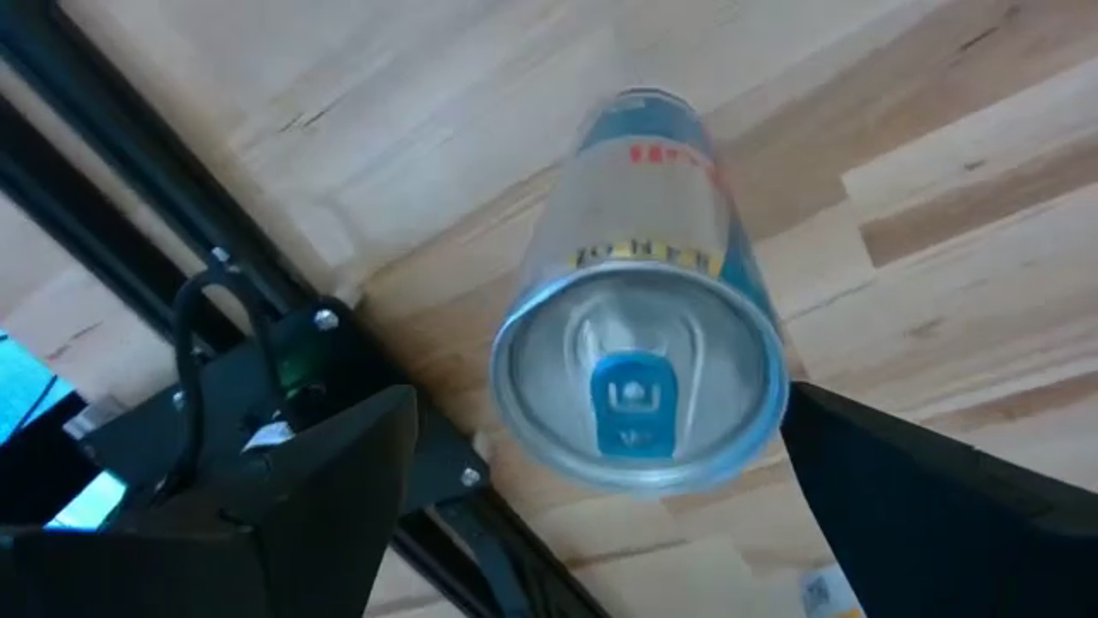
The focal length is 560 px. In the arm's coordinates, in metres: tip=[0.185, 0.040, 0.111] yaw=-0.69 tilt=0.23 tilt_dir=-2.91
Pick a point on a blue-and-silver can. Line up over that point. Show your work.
Blue-and-silver can: pixel (645, 309)
Where the gripper would land: (604, 411)
Error right in the image ≈ 0.007 m
Error up in the image ≈ 0.025 m
Image right, in the arm's axes = (cos(yaw), sin(yaw)) = (cos(-0.69), sin(-0.69)) = (0.771, -0.637)
Image up, in the arm's axes = (-sin(yaw), cos(yaw)) = (0.637, 0.771)
Move = error right * image right + error up * image up = 0.007 * (0.771, -0.637) + 0.025 * (0.637, 0.771) = (0.021, 0.015) m
Target = tip + move = (0.185, 0.040) + (0.021, 0.015) = (0.206, 0.055) m
Length of the move = sqrt(0.021^2 + 0.015^2) = 0.026 m
Already lined up (within 0.02 m)? 0.026 >= 0.02, so no
